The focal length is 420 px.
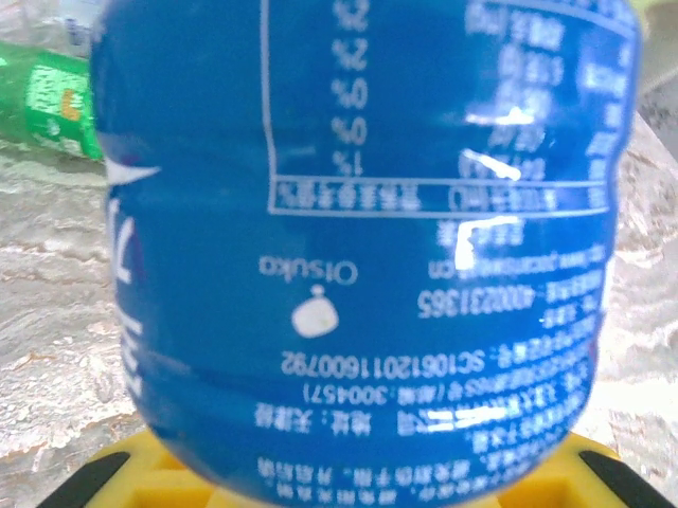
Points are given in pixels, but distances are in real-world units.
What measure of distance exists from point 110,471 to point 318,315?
38 mm

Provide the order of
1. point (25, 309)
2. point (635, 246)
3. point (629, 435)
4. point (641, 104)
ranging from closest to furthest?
point (25, 309)
point (629, 435)
point (635, 246)
point (641, 104)

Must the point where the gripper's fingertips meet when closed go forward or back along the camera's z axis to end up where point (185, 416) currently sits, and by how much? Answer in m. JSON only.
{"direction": "back", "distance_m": 0.033}

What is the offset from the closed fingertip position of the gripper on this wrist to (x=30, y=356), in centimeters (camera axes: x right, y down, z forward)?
(-18.7, 2.5, 15.0)

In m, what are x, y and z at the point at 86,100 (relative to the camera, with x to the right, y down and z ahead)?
(-0.154, -0.093, 0.246)

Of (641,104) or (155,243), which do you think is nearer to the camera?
(155,243)

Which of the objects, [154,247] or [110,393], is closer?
[154,247]

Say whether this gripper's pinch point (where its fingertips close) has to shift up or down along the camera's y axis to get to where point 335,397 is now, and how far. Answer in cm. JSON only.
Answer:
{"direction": "up", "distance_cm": 1.7}

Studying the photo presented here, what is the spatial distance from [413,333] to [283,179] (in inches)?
1.02

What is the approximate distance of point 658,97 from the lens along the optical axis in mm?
559

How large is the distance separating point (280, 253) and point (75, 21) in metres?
0.310

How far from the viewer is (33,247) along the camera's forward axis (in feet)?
0.861

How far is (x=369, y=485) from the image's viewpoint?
5.3 centimetres

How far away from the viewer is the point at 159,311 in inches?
2.39

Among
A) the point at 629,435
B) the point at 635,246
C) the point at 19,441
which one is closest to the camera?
the point at 19,441

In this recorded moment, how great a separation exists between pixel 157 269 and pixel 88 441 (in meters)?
0.238

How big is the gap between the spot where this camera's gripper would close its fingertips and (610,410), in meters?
0.354

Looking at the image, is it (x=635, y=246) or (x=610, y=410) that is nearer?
(x=610, y=410)

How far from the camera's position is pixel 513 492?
0.058 m

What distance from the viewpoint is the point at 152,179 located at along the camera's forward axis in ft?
0.198

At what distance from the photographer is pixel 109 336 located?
25.8 cm

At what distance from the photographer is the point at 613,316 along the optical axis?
1.266ft

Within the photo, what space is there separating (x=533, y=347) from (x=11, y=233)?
315mm

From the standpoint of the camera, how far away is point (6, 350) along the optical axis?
240mm

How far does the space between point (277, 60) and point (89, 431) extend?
265 millimetres

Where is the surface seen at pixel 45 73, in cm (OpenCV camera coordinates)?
(-17.5, -10.6, 24.0)

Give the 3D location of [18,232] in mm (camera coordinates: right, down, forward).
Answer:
(-208, -14, 263)
